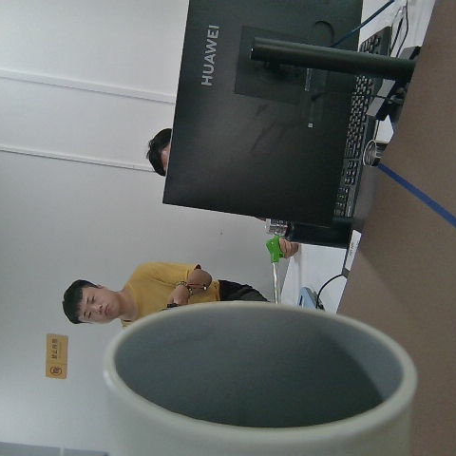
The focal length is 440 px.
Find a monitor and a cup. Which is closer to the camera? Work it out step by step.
Monitor: at (258, 138), depth: about 78.2 cm
Cup: at (237, 377), depth: about 15.4 cm
Depths: 15.4 < 78.2
Closer to the camera: cup
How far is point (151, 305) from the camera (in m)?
2.123
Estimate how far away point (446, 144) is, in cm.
54.4
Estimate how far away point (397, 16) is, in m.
0.927
